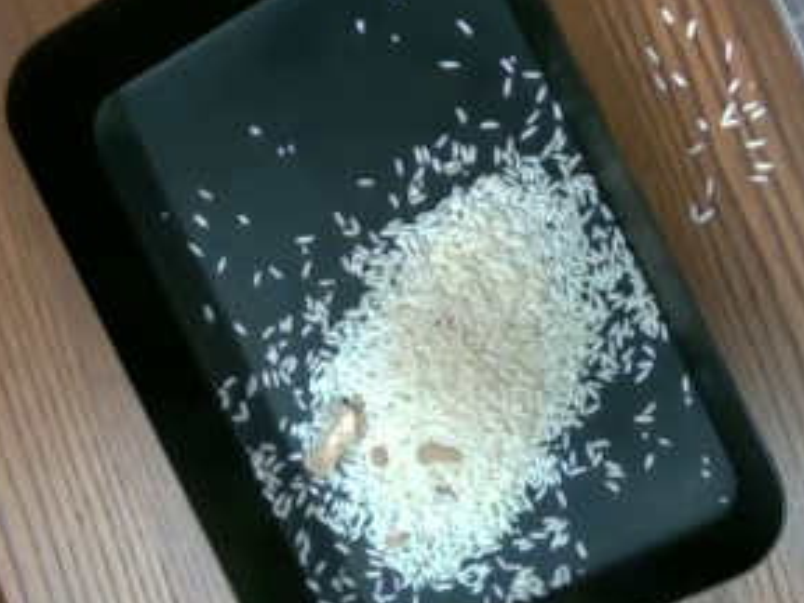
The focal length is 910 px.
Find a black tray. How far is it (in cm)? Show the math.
Pixel: (149, 85)
Edge pixels: (149, 409), (625, 176)
Apparent size = √((625 - 149)² + (409 - 176)²) = 530 px
True size ≈ 19.8 cm
Depth = focal length × true size / apparent size = 910 × 19.8 / 530 = 34.0 cm
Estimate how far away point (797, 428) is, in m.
0.32
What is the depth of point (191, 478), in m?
0.35
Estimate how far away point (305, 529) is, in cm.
35.6
